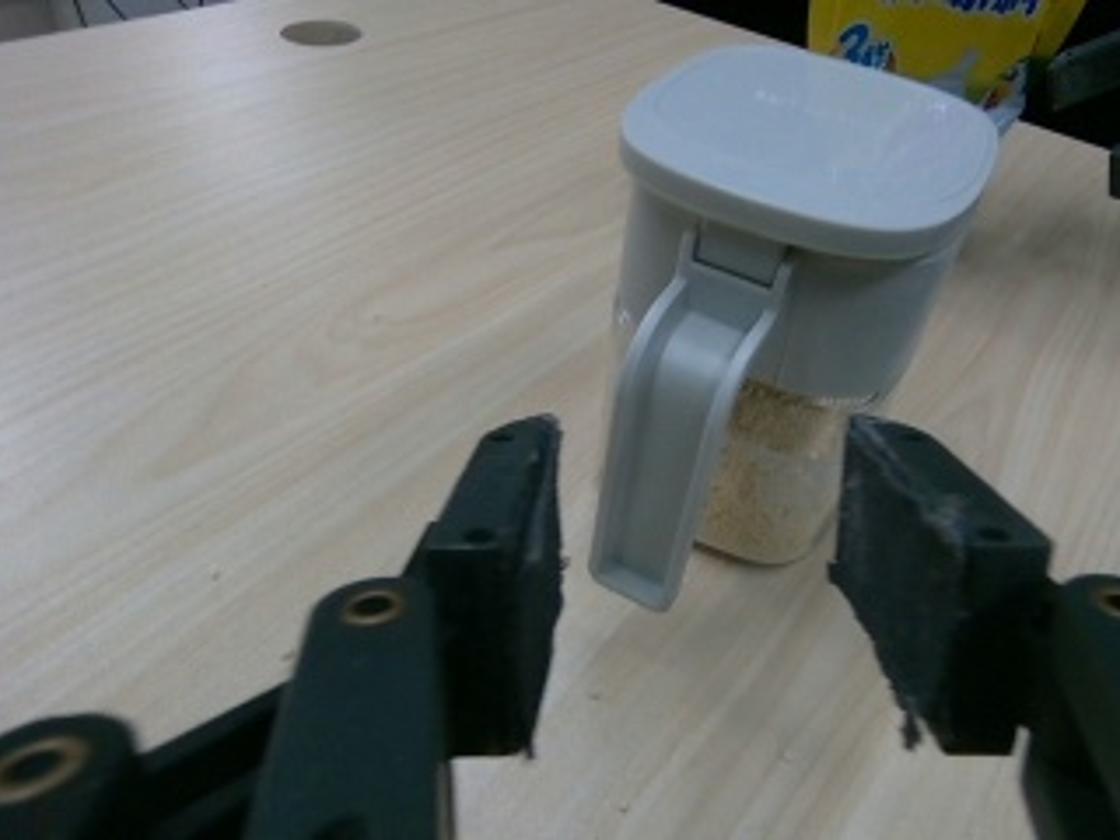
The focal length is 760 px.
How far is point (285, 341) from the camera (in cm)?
26.3
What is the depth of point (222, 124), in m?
0.374
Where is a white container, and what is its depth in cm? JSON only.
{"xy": [806, 166], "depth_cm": 14.9}
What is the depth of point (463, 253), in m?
0.315
